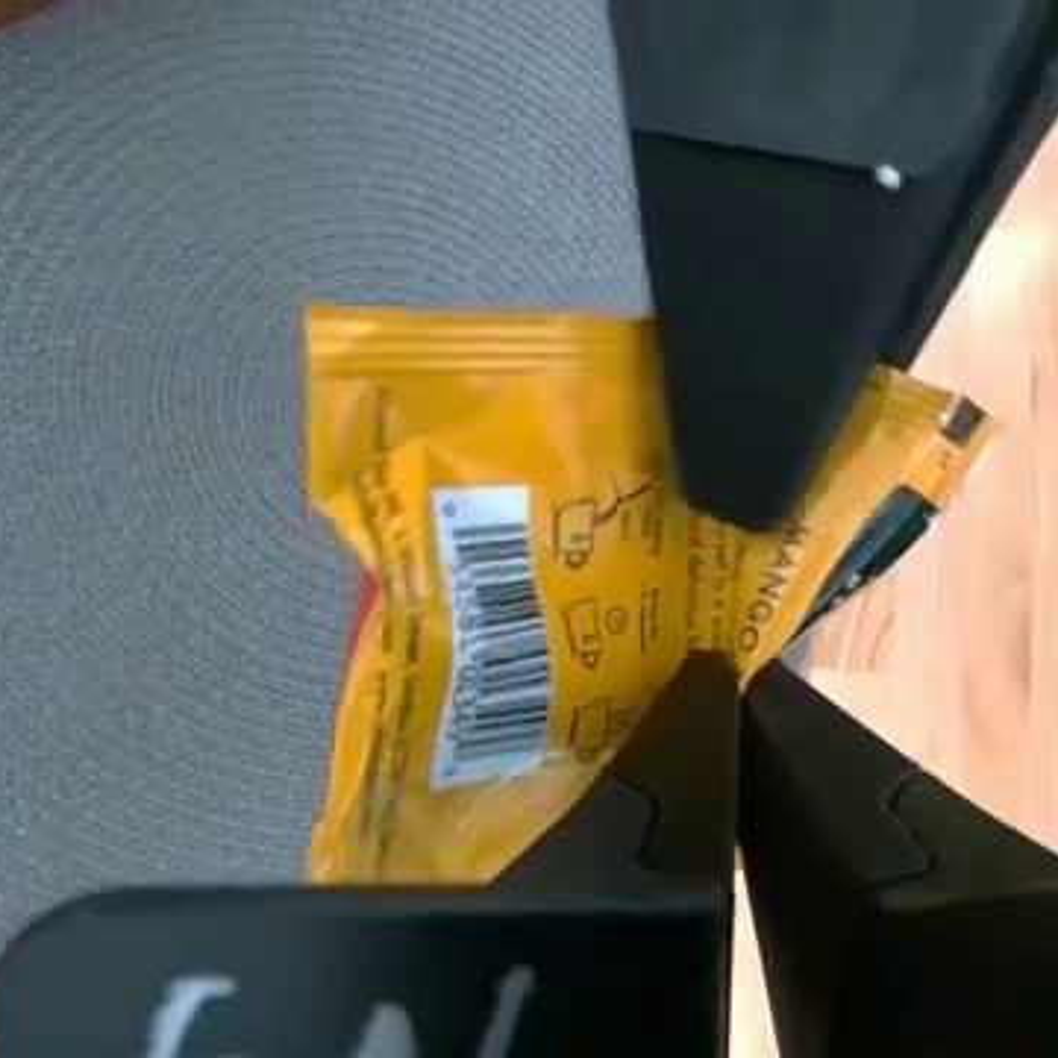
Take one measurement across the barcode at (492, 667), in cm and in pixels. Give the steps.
Real span ≈ 3.3 cm
Endpoints: (492, 489), (492, 780)
Span in pixels = 780 − 489 = 291 px
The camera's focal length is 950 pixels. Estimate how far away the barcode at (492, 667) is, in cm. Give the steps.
Depth = focal length × real span ÷ span in pixels = 950 × 3.3 ÷ 291 = 10.8 cm
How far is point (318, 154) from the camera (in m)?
0.302
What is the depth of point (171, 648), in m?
0.267
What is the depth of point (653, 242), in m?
0.089
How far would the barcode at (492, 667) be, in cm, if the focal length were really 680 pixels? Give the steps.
Depth = focal length × real span ÷ span in pixels = 680 × 3.3 ÷ 291 = 7.7 cm
